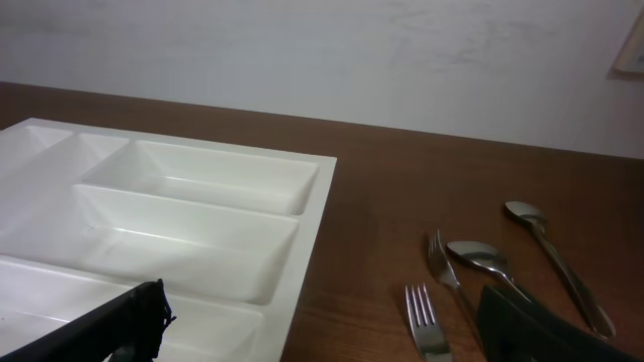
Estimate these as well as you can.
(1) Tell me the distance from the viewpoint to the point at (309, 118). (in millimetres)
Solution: 625mm
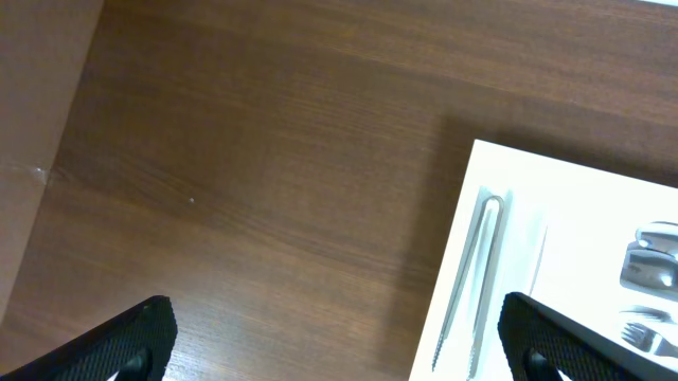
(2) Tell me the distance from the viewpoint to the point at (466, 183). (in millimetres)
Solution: 386mm
